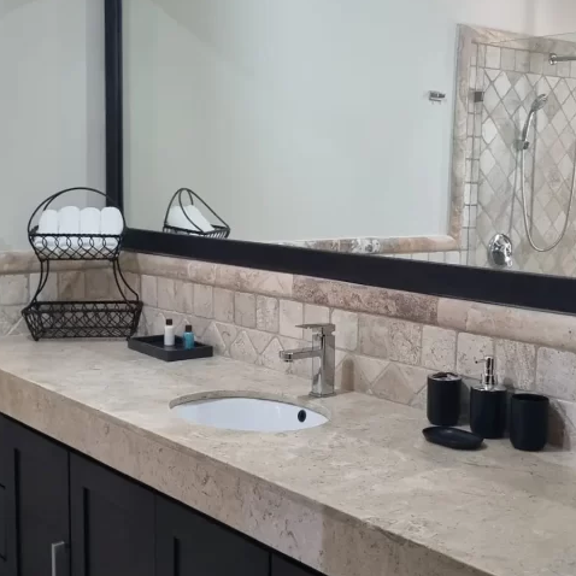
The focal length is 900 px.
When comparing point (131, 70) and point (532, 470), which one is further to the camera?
point (131, 70)

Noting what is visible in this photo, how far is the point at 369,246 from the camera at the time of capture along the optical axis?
2.19 meters

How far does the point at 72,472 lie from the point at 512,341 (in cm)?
104

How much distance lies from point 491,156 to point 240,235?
0.84 m

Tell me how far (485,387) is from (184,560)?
0.68 metres

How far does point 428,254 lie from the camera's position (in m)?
2.01

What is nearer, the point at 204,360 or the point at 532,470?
the point at 532,470

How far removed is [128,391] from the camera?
2.12 meters

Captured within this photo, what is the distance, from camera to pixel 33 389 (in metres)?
2.17

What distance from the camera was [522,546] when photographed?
1.23 metres

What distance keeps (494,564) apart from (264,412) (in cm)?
102

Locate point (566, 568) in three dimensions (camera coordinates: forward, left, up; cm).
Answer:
(117, -36, -36)

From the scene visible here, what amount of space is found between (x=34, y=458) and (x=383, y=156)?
3.80ft

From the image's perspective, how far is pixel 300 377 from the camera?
2.30m

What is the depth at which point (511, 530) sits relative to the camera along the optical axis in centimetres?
129

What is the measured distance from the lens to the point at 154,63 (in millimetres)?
2841

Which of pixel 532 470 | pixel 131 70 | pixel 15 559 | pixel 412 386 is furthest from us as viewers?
pixel 131 70

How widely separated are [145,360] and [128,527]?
0.63 metres

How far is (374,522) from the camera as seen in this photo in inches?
51.8

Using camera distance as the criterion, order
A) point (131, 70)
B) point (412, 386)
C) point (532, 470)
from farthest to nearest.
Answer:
point (131, 70) → point (412, 386) → point (532, 470)

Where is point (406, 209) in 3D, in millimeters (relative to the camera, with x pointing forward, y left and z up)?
(2146, -281, 187)

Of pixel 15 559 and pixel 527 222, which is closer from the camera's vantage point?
pixel 527 222

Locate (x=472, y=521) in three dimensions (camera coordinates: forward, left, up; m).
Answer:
(1.32, -0.27, -0.34)
